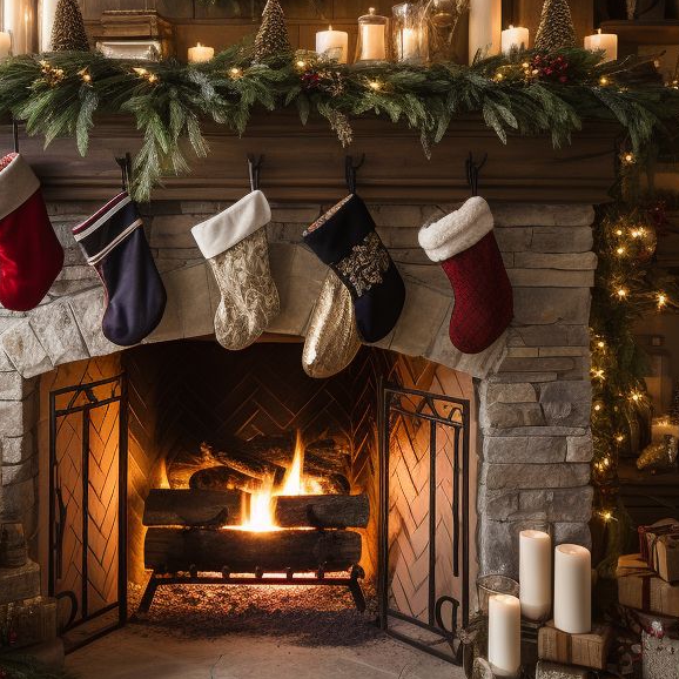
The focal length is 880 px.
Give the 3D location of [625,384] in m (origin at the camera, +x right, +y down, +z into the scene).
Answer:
(0.91, 0.14, 2.93)

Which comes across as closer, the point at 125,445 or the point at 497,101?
the point at 497,101

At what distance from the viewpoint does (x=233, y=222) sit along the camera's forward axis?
242cm

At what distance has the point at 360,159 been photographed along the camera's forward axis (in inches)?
99.8

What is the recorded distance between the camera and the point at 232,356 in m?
3.34

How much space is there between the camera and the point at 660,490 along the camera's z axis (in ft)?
10.2

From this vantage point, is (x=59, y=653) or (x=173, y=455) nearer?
(x=59, y=653)

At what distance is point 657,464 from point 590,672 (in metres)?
0.87

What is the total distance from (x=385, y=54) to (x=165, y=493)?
1.71 meters

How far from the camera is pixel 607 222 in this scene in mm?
2855

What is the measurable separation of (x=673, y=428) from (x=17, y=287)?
223 centimetres

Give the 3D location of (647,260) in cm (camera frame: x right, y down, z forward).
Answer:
(104, -27, 307)

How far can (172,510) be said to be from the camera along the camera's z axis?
3.14 m

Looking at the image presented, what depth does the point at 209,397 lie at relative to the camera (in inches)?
133

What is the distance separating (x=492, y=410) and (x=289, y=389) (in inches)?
37.1

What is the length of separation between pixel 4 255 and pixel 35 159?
1.03 feet

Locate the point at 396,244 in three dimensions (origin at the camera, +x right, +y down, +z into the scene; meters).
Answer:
(0.17, -0.29, 2.64)

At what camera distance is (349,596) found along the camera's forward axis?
3.34 metres

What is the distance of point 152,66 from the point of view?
2337mm

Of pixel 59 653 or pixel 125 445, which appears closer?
pixel 59 653

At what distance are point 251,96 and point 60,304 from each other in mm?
853
